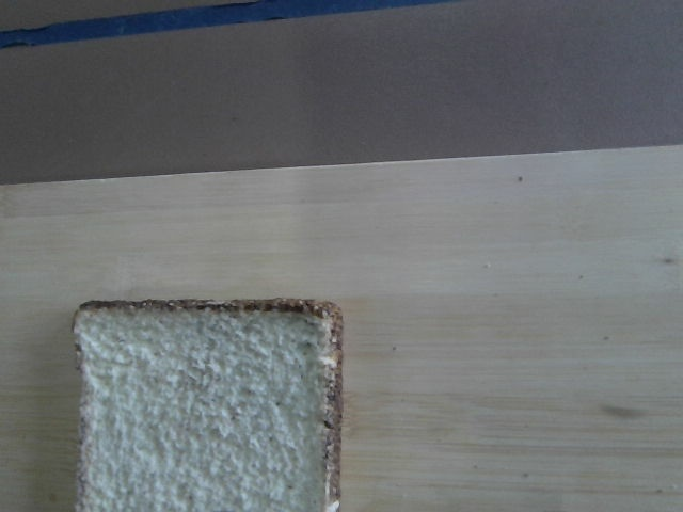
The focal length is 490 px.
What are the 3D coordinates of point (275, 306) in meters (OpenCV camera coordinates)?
(-0.027, 0.021, 0.197)

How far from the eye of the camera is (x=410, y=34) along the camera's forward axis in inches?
8.69

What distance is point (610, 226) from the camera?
19.1cm

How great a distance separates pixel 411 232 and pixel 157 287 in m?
0.11

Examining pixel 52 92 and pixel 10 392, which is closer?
pixel 10 392

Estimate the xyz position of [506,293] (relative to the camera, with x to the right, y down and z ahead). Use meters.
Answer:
(0.064, 0.016, 0.194)

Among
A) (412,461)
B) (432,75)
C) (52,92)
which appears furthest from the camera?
(52,92)

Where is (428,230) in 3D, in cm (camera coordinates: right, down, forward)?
(3.5, -1.0, 20.1)

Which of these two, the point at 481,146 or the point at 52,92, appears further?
the point at 52,92

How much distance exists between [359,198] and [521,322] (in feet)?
0.27

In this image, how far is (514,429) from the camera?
19.0 centimetres

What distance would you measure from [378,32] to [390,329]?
5.23 inches

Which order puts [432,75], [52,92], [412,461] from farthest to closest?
[52,92] > [432,75] > [412,461]

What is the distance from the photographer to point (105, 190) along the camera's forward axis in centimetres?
22.4

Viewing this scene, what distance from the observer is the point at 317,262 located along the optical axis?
0.677 ft

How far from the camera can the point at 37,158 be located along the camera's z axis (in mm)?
244

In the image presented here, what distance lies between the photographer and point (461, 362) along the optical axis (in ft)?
0.64

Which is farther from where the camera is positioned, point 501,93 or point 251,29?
point 251,29

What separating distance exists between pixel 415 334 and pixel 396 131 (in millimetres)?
89

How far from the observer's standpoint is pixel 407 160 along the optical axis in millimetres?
216

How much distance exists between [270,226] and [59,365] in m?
0.11

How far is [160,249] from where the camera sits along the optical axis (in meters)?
0.22

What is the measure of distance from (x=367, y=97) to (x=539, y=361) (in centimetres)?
13.3
